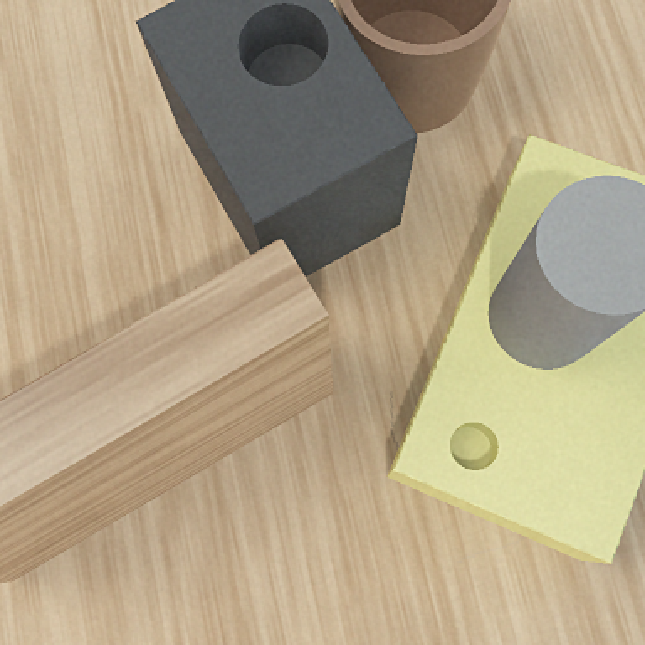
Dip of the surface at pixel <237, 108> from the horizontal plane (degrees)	0 degrees
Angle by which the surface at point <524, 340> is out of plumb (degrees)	0 degrees
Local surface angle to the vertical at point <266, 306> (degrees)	90 degrees
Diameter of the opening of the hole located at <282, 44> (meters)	0.025 meters
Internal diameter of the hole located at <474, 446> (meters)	0.014 meters
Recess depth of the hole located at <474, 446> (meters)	0.012 meters
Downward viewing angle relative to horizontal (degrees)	77 degrees
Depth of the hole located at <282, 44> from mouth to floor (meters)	0.022 meters
